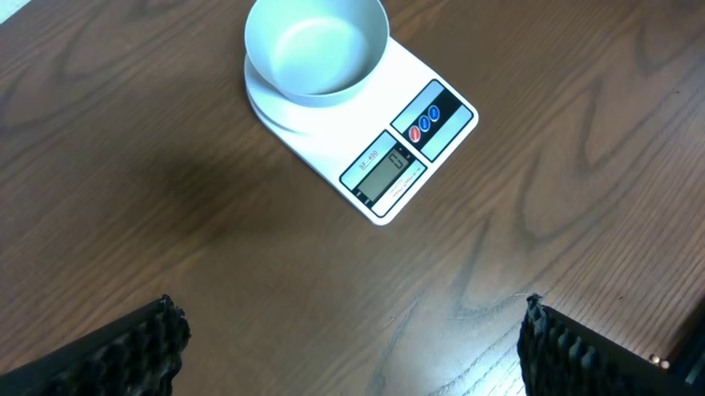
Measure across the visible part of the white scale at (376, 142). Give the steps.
Real size ≈ 15.2 cm
Edge pixels: (302, 157), (402, 46)
Size in the image = √((402 - 302)² + (157 - 46)²) = 149 px
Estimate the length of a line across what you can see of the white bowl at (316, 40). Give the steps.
Real size ≈ 11.4 cm
Edge pixels: (248, 53), (383, 53)
Size in the image = 383 - 248 = 135 px
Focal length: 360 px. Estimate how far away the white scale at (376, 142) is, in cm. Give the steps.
Distance from the camera = focal length × real size / size in the image = 360 × 15.2 / 149 = 36.7 cm
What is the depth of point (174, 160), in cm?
36.0
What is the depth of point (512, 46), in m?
0.387
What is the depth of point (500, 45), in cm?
38.7
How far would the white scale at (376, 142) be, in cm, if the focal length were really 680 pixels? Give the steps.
Distance from the camera = focal length × real size / size in the image = 680 × 15.2 / 149 = 69.4 cm
